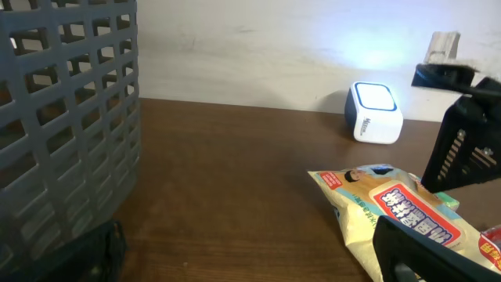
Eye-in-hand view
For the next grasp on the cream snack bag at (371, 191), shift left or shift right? right
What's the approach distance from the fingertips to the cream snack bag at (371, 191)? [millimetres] 181
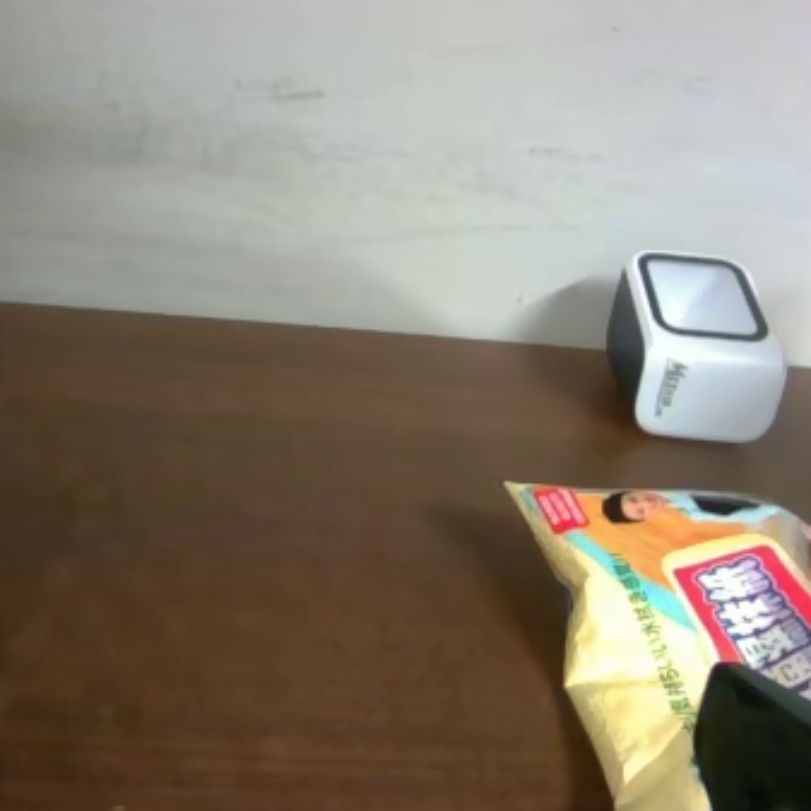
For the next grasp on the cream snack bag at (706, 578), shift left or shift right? right
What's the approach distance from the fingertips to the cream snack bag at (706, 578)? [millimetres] 185
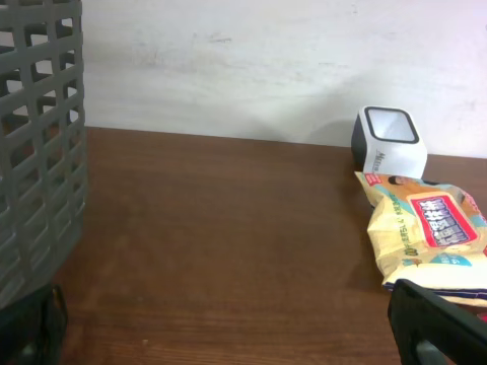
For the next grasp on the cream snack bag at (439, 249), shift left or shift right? right
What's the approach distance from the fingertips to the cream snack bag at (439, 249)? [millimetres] 179
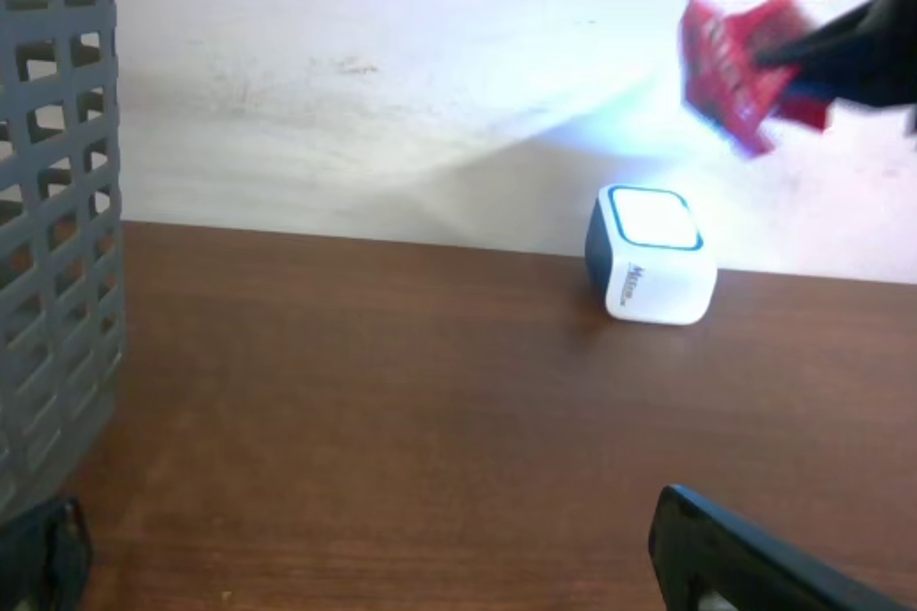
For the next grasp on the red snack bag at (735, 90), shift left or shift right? right
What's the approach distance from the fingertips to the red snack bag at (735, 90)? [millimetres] 333
